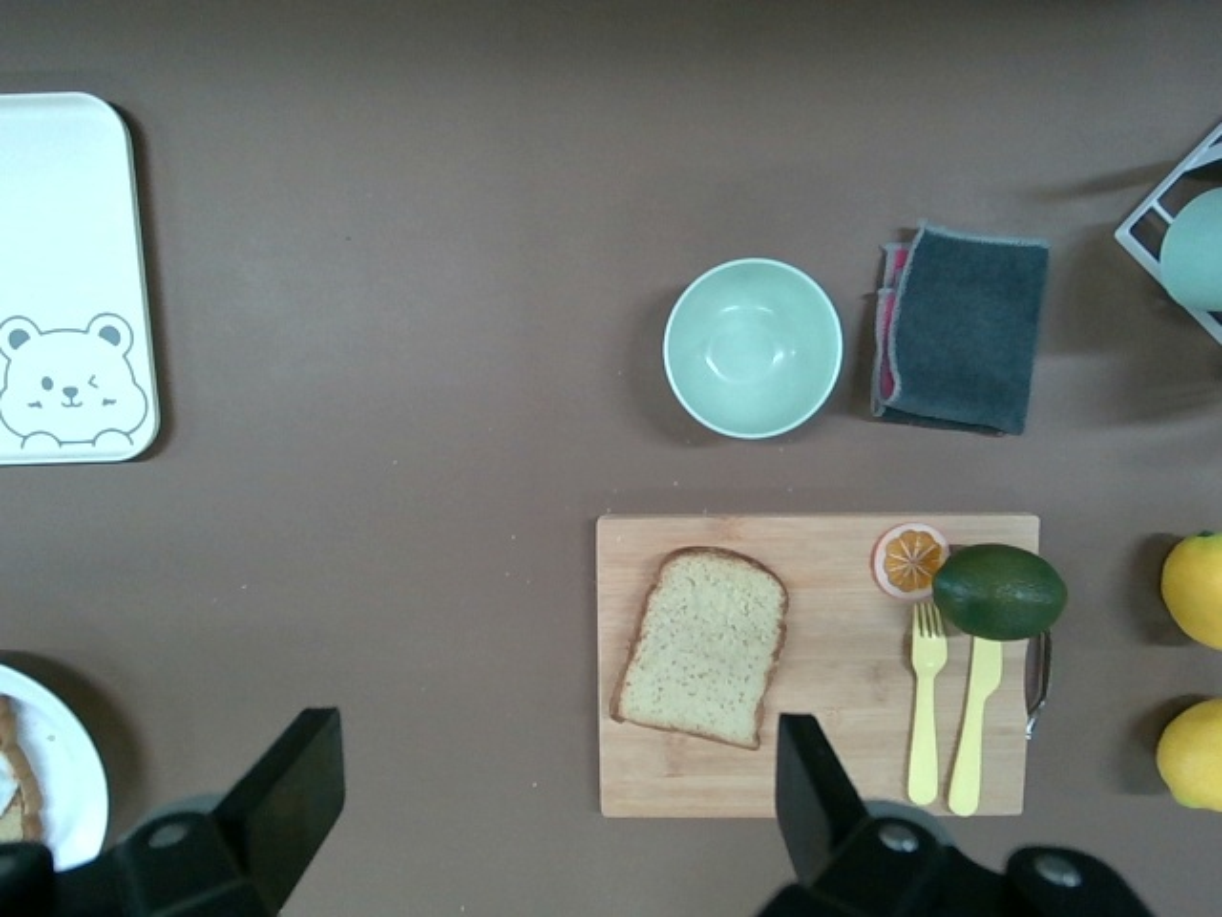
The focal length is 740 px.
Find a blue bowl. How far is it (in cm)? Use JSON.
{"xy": [753, 344], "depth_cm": 53.8}
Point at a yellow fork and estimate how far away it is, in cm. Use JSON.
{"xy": [927, 621], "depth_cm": 55.1}
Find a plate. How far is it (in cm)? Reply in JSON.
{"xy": [62, 753], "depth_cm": 56.8}
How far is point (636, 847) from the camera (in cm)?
59.4
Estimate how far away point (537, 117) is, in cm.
53.7
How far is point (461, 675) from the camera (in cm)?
58.2
